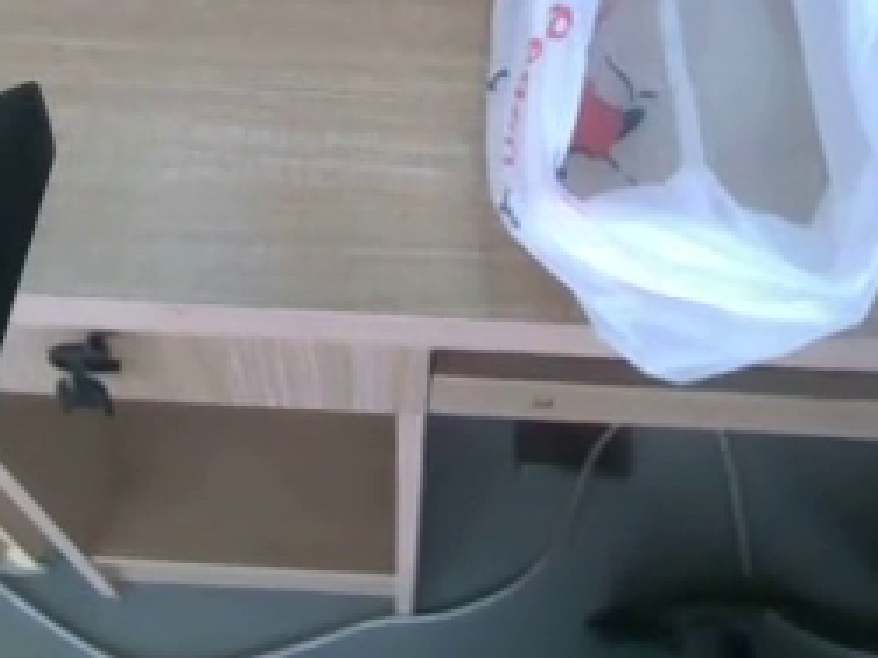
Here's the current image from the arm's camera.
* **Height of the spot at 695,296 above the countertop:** 0.069m
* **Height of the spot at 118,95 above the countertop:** 0.000m
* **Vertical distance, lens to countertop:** 0.417m
